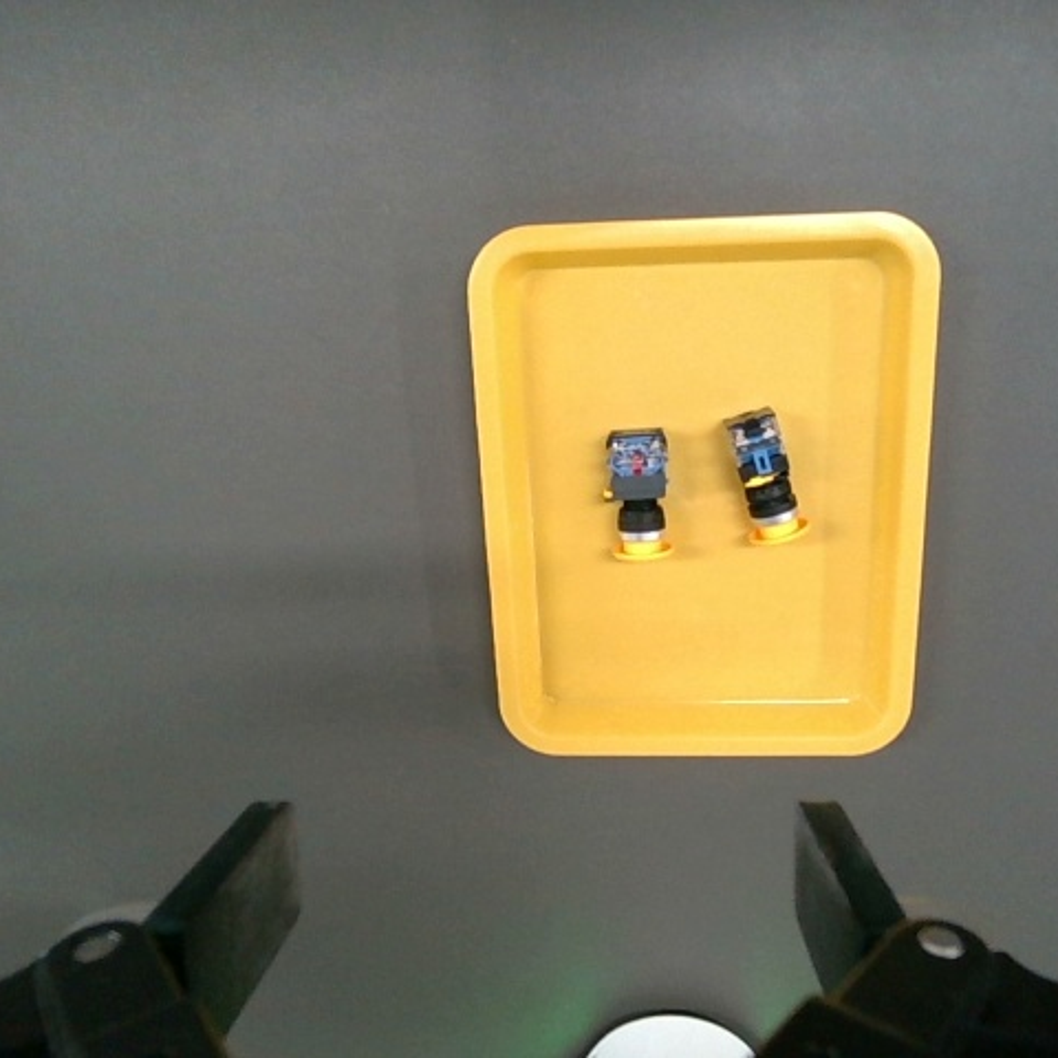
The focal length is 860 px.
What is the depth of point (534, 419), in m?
0.536
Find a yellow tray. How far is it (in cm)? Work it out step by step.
Pixel: (580, 441)
Endpoints: (704, 219), (704, 754)
Span in pixels = 754 - 219 = 535 px
Actual span: about 33.7 cm
Distance from the camera = focal length * actual span / span in pixels = 860 * 33.7 / 535 = 54.2 cm
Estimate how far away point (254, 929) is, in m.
0.133
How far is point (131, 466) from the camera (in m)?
0.570
